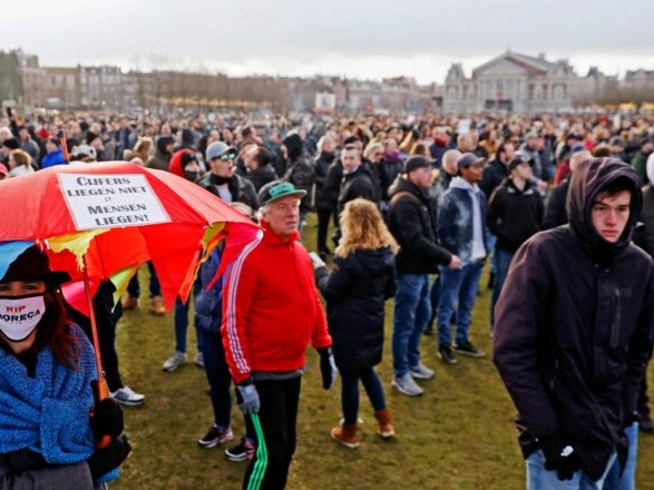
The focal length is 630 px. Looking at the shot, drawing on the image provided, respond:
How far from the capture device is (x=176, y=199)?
2002 mm

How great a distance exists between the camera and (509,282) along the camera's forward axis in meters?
2.66

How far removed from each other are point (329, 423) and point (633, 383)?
2782 mm

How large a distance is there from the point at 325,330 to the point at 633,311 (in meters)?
1.82

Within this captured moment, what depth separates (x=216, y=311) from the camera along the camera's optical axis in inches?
168

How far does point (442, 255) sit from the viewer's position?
220 inches

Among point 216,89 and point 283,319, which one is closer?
point 283,319

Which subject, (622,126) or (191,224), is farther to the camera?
(622,126)

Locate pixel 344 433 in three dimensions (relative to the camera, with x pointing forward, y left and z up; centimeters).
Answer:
(466, -13, -140)

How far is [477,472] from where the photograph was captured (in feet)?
14.3

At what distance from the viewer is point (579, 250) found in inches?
102

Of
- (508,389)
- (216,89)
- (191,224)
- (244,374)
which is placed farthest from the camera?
(216,89)

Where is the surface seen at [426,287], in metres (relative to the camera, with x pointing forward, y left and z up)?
(5.91, -0.93, -0.40)

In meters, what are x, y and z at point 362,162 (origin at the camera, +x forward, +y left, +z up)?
(9.27, -0.52, 1.21)

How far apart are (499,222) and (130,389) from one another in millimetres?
3956

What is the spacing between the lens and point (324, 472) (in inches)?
170

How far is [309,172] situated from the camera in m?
10.2

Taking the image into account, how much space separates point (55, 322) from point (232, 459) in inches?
107

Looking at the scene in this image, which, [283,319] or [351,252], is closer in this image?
[283,319]

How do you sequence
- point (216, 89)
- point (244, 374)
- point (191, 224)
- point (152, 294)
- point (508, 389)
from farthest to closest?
point (216, 89) > point (152, 294) > point (244, 374) > point (508, 389) > point (191, 224)

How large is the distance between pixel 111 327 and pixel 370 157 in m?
5.28

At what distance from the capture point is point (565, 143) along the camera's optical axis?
44.5ft

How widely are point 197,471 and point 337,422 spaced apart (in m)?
1.23
